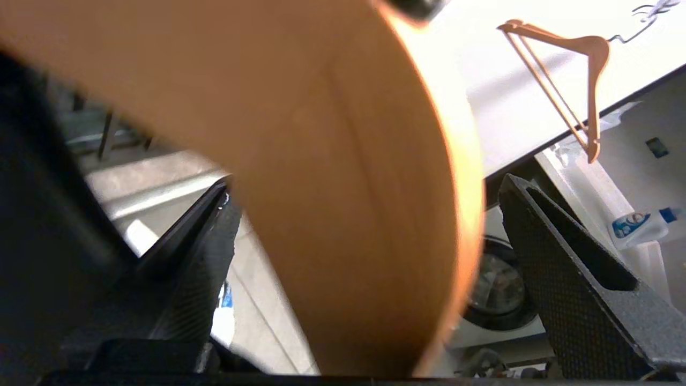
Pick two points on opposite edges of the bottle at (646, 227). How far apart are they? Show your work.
Real size ≈ 9.6 cm
Edge pixels: (642, 213), (651, 241)
Size in pixels = √((651 − 642)² + (241 − 213)²) = 29 px
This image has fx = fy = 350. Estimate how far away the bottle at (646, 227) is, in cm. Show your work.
Depth = focal length × real size / size in pixels = 350 × 9.6 / 29 = 115.9 cm
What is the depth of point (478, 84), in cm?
114.9
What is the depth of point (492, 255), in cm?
152.1
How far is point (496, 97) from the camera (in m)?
1.155
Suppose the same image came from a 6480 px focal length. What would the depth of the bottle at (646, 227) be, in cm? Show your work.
Depth = focal length × real size / size in pixels = 6480 × 9.6 / 29 = 2145.1 cm
